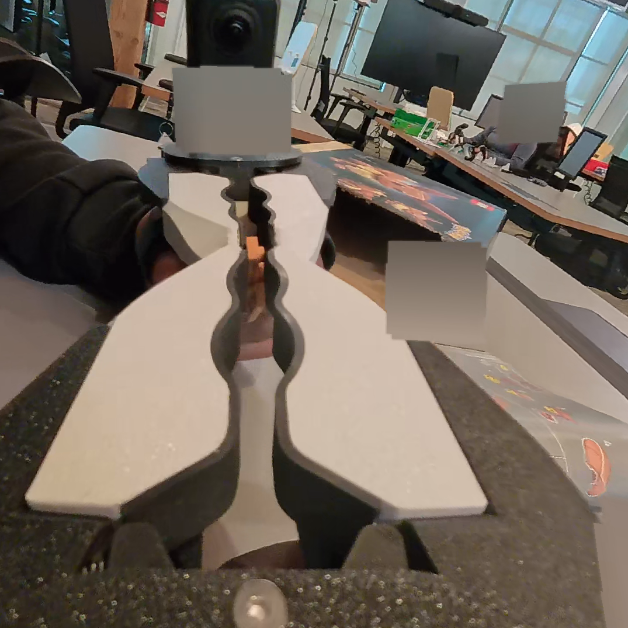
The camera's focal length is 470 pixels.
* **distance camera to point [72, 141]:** 0.55m
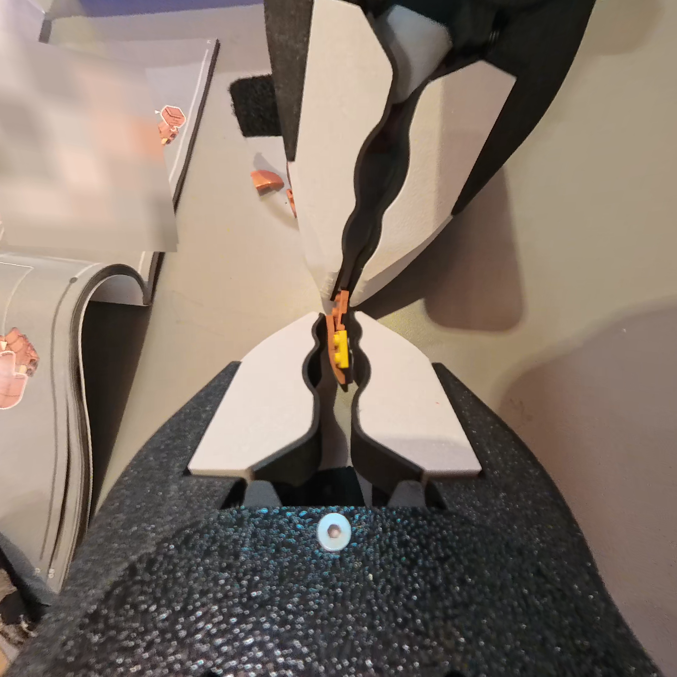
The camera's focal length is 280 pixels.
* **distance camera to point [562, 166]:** 0.16m
